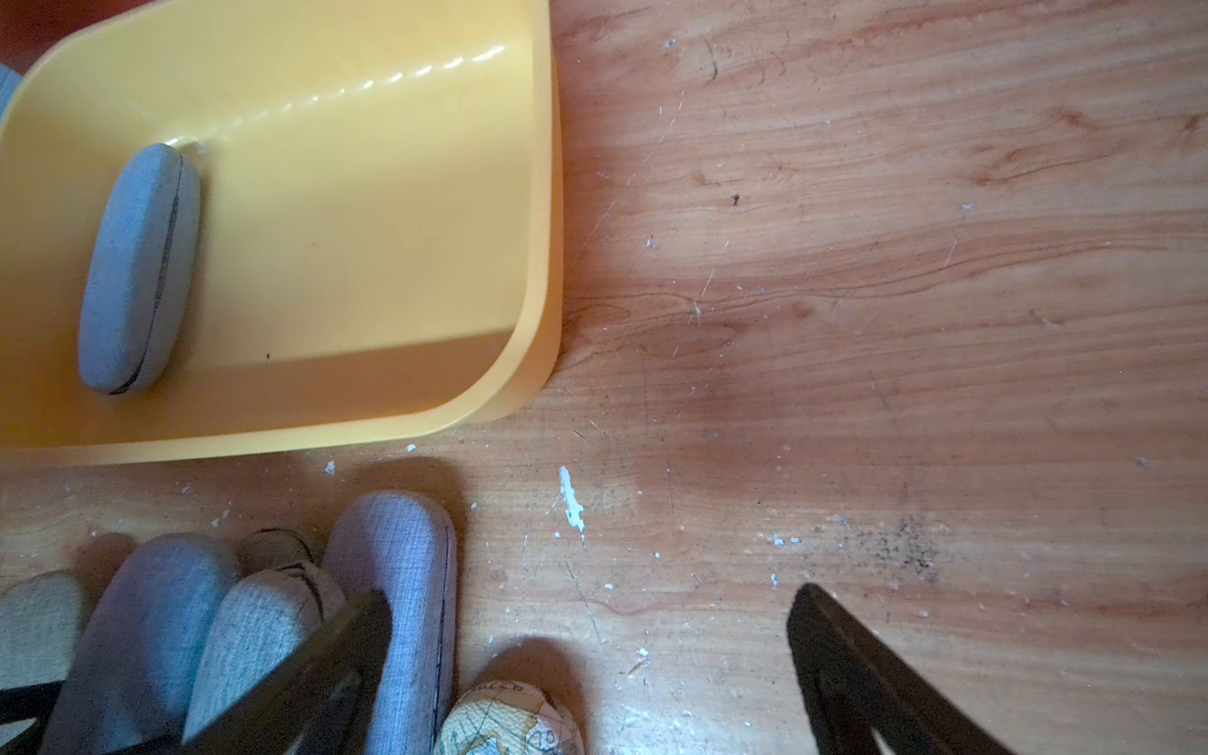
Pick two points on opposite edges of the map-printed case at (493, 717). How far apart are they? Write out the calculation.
Actual size ≈ 4.9 cm
Edge pixels: (447, 717), (572, 717)
Size in the image = 572 - 447 = 125 px
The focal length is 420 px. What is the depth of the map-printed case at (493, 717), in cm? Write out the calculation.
Depth = focal length * actual size / size in the image = 420 * 4.9 / 125 = 16.5 cm
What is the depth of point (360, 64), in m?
0.28
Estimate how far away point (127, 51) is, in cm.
26.9
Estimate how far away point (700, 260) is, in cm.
21.3
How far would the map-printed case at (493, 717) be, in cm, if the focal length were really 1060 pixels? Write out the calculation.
Depth = focal length * actual size / size in the image = 1060 * 4.9 / 125 = 41.6 cm
